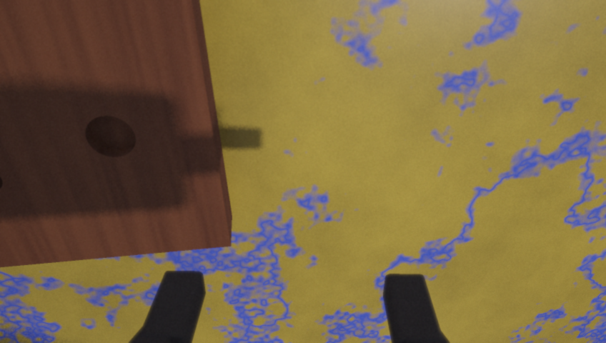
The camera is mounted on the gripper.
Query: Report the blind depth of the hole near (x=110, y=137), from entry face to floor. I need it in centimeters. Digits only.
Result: 0.6
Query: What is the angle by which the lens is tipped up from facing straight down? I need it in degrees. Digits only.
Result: 35
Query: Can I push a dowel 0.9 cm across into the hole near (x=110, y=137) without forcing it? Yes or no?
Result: yes
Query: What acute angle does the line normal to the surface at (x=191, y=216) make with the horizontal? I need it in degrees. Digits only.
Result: 90
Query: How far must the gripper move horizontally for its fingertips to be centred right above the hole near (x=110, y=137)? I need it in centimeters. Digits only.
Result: 6.3
